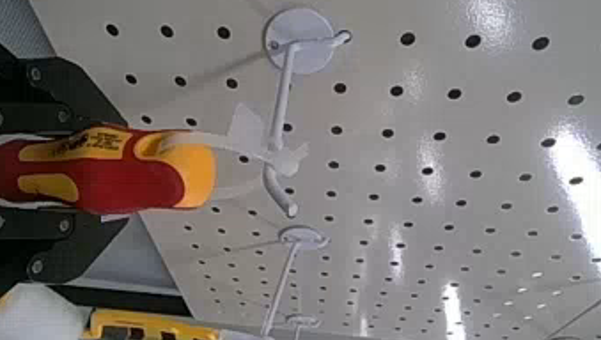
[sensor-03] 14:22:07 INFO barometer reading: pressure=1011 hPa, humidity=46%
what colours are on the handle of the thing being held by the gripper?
red and yellow
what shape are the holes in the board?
small and round
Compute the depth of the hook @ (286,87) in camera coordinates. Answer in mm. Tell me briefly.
That's 157 millimeters.
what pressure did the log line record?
the log recorded a pressure of 1011 hPa.
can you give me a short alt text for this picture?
a gripper holds a tool with a plastic tag up to a hook on a pegboard.
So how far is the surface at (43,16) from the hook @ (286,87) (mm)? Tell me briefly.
It's about 135 millimeters.
